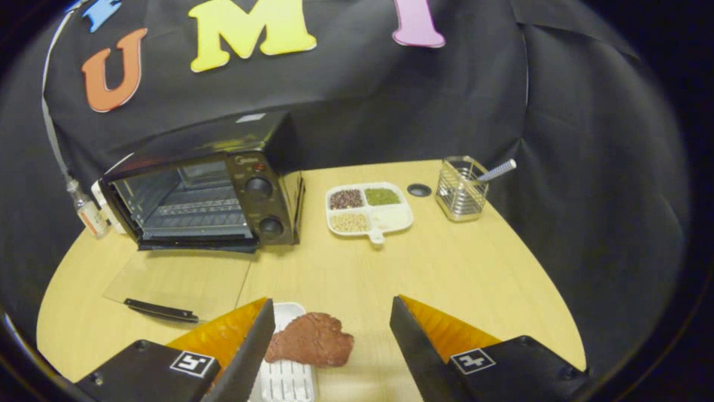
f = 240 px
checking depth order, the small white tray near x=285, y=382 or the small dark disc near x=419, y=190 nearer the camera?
the small white tray
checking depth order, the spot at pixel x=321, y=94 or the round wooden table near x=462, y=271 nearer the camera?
the round wooden table near x=462, y=271
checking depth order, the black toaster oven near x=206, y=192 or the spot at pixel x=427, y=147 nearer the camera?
the black toaster oven near x=206, y=192
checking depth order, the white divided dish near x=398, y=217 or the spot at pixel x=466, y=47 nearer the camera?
the white divided dish near x=398, y=217
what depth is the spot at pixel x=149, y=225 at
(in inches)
14 inches
